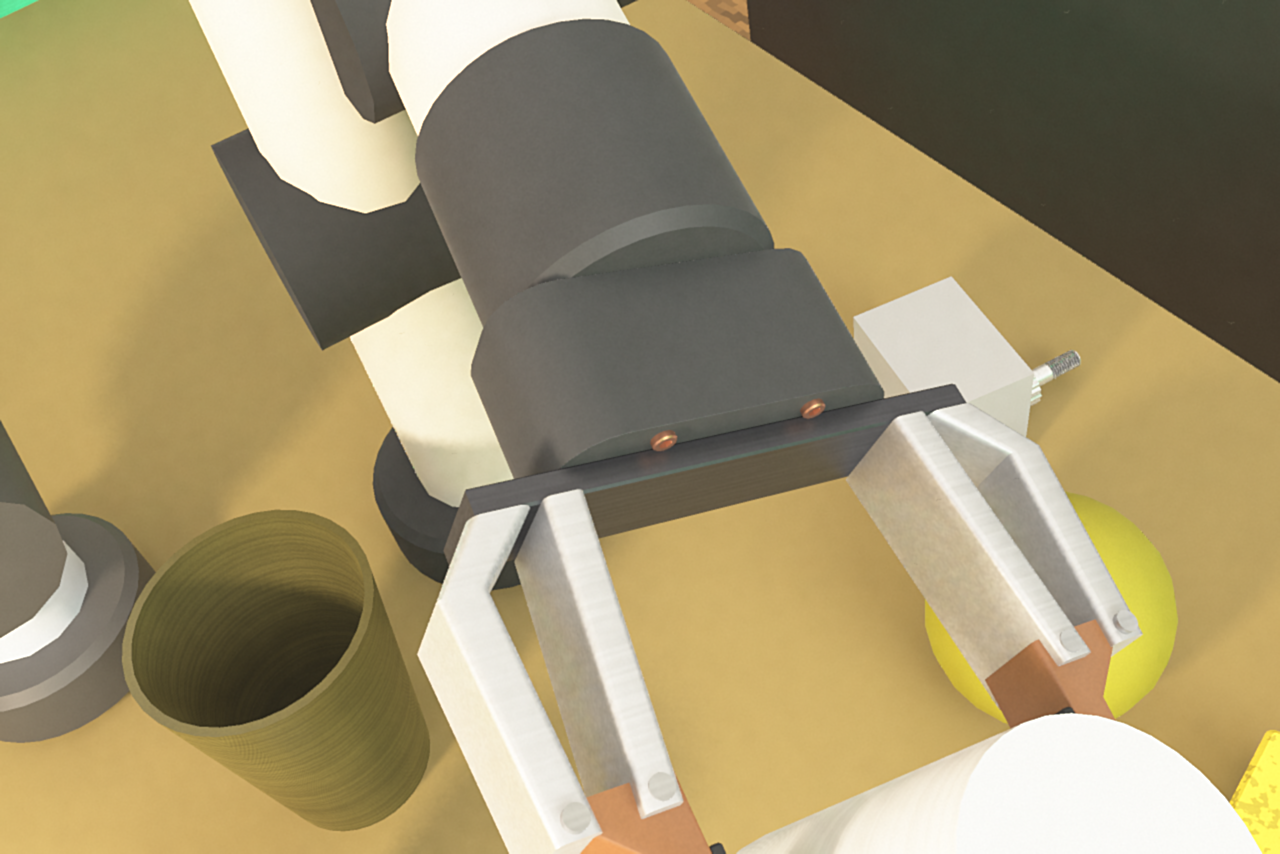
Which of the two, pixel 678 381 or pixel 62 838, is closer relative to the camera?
pixel 678 381

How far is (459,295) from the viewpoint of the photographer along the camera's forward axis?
43.4 centimetres

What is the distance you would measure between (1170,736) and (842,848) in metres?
0.291

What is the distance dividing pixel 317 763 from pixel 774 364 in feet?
0.800

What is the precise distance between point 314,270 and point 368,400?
0.739 ft

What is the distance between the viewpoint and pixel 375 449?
1.928 ft

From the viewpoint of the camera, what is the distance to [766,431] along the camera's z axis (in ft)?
0.819

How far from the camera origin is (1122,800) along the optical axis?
0.186 metres

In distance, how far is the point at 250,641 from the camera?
46.4cm

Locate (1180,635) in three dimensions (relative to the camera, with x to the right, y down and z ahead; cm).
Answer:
(19.9, 7.7, 47.1)

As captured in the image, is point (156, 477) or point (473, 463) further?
point (156, 477)

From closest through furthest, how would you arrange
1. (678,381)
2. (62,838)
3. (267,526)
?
1. (678,381)
2. (267,526)
3. (62,838)

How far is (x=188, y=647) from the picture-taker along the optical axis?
1.438 ft

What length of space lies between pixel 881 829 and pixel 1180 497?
360 mm

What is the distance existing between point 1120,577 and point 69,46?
2.476 feet

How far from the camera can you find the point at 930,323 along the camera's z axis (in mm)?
511

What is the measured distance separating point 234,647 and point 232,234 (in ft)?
1.031

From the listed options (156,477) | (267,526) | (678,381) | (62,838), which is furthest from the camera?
(156,477)

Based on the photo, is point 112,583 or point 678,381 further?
point 112,583

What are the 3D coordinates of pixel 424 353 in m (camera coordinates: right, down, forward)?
(-0.075, -0.025, 0.443)

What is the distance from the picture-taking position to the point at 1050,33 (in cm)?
97.9

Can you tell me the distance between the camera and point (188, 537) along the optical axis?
22.53 inches

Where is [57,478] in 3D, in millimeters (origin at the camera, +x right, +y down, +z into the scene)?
(-277, 24, 607)
